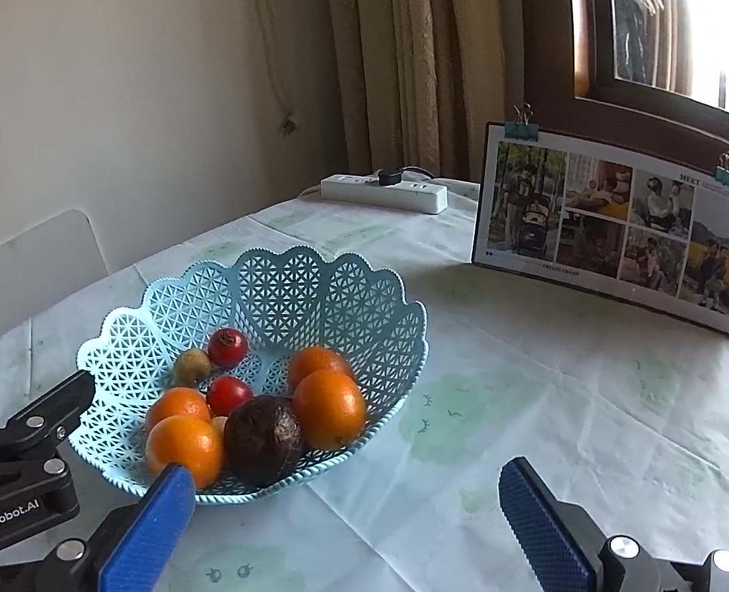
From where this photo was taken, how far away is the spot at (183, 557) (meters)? approximately 0.152 meters
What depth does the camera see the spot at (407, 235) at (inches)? approximately 18.0 inches
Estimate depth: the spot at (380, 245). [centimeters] approximately 43.3 centimeters
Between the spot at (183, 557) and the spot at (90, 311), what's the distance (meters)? approximately 0.321 meters
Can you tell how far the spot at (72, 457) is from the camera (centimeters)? approximately 20.3 centimeters
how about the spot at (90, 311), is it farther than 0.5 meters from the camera no
